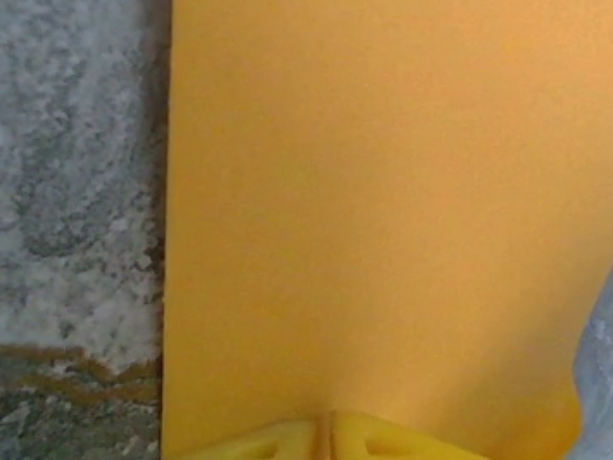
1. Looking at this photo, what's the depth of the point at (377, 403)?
The camera is 10.3 centimeters from the point at (377, 403).
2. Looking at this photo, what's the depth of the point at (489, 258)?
The camera is 10.7 centimeters from the point at (489, 258).
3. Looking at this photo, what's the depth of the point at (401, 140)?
The camera is 8.2 centimeters from the point at (401, 140).
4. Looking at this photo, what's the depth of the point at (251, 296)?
The camera is 7.6 centimeters from the point at (251, 296).
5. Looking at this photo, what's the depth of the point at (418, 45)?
The camera is 7.7 centimeters from the point at (418, 45).
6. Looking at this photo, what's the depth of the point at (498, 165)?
The camera is 9.7 centimeters from the point at (498, 165).
